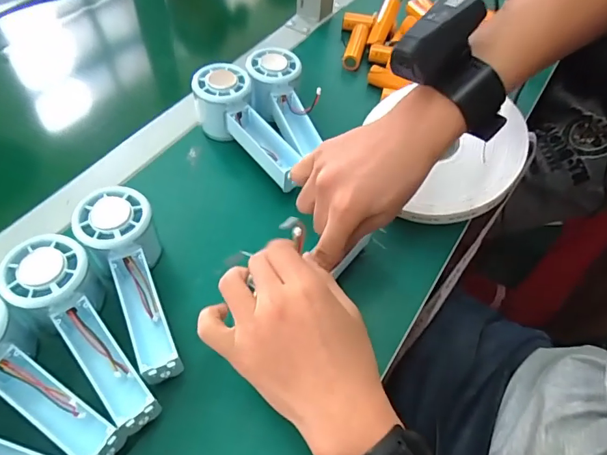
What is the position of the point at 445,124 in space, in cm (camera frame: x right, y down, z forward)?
(10.0, -7.3, 31.3)

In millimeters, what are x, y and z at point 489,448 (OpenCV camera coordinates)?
(162, 193, 387)

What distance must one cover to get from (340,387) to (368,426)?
0.083 feet

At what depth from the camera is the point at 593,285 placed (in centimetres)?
97.8

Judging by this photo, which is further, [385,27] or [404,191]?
[385,27]

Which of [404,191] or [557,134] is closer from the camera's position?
[404,191]

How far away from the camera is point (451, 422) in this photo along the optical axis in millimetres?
407

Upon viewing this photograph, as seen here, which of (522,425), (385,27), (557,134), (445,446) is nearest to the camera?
(522,425)

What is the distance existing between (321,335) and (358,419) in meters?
0.050

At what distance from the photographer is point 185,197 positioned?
1.478 feet

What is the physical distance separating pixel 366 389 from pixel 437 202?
0.660 feet

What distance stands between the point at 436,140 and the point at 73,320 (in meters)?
0.289

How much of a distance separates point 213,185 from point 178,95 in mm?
559

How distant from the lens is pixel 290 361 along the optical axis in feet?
0.861

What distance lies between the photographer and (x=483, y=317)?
491 mm

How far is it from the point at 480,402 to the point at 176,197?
354 mm

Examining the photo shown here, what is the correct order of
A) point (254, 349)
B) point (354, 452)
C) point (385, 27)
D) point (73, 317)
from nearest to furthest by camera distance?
point (354, 452), point (254, 349), point (73, 317), point (385, 27)

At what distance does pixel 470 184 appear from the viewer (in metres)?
0.398

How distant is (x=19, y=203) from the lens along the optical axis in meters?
1.069

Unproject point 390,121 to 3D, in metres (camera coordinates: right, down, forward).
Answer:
(0.063, -0.077, 0.321)

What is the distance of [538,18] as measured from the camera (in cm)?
29.9

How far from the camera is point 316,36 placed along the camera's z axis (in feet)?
1.900
